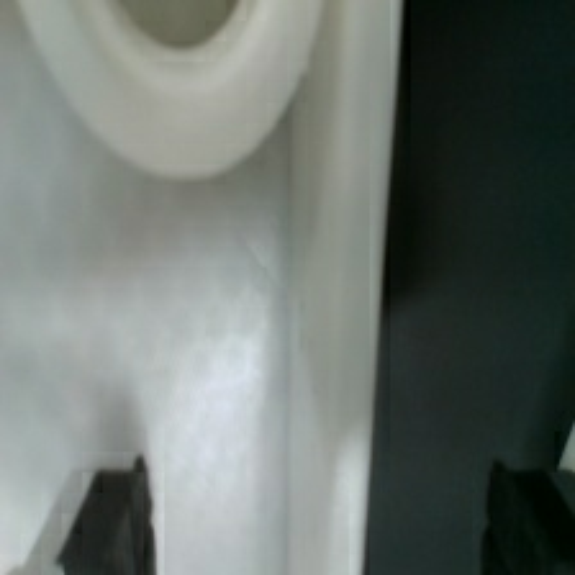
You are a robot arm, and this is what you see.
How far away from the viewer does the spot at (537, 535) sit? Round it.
7cm.
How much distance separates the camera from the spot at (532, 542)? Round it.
7cm.
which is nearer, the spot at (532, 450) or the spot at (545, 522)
The spot at (545, 522).
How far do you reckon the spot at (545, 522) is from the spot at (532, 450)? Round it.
8cm.
